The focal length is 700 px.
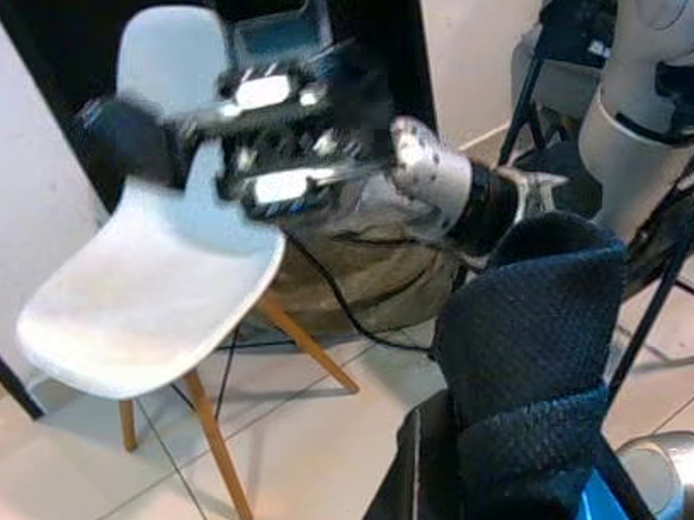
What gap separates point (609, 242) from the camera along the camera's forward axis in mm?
76

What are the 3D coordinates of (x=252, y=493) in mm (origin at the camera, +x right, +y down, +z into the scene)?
(-156, 388, 1136)

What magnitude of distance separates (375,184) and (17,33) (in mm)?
927

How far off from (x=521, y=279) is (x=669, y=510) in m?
0.384

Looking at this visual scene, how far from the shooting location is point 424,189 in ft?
1.285

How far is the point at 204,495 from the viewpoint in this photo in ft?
3.798

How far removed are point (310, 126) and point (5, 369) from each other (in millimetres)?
1236

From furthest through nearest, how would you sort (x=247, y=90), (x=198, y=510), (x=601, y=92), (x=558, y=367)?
(x=198, y=510)
(x=601, y=92)
(x=247, y=90)
(x=558, y=367)

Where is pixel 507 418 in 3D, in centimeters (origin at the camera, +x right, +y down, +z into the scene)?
(1.7, 1.6, 6.9)

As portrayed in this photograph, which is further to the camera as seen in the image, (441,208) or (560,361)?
(441,208)

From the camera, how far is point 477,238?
0.426 meters

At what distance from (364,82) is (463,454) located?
0.227 meters

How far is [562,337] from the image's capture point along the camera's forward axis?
0.071 meters

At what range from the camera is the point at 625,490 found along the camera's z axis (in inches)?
2.96

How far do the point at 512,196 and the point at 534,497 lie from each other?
36.9 centimetres

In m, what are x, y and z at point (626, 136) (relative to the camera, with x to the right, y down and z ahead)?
(0.157, -0.070, 0.379)

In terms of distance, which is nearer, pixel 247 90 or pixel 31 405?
pixel 247 90

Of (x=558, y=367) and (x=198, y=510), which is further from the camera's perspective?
(x=198, y=510)

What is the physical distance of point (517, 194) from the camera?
421 mm

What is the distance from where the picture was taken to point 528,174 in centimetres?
43.9

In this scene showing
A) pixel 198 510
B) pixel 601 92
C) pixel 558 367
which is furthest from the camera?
pixel 198 510

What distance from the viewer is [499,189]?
1.365 feet

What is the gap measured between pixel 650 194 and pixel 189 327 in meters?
0.699
